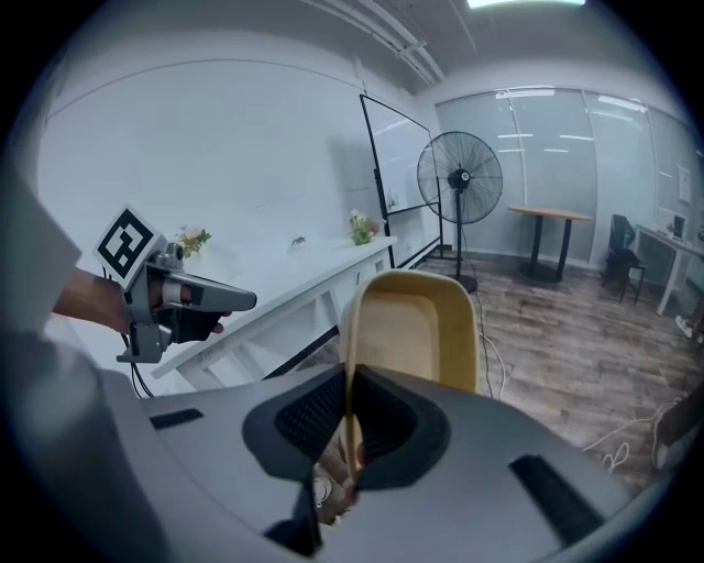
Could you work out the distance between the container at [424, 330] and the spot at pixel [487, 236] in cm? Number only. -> 291.9
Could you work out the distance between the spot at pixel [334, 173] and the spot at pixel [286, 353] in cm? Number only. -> 136.5
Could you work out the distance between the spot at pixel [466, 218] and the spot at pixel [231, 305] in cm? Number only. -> 171.3
